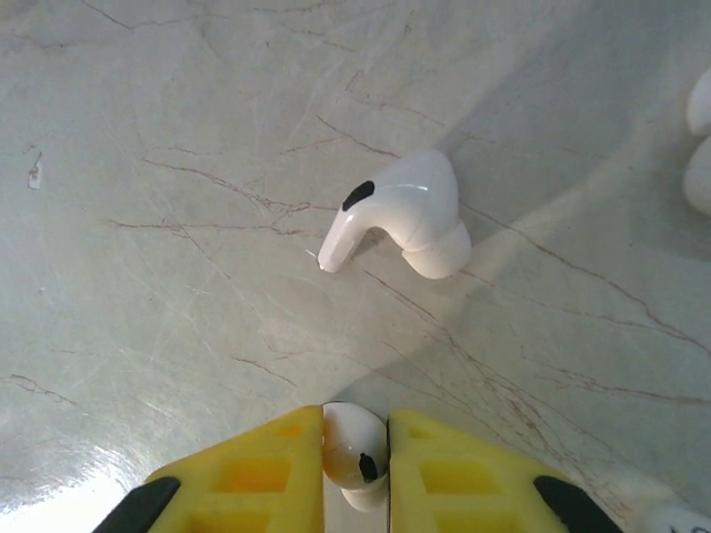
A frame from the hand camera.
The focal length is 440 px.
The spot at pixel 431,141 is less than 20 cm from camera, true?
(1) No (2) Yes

2

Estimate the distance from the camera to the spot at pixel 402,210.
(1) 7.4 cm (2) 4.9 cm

1

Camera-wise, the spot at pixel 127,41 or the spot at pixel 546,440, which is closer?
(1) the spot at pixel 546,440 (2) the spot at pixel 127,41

1

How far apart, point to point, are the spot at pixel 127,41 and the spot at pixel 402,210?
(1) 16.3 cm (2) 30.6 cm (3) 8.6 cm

3

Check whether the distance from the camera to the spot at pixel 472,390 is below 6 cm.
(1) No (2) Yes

1

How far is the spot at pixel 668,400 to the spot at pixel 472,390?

3.3 cm

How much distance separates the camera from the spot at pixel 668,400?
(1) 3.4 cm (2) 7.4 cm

2

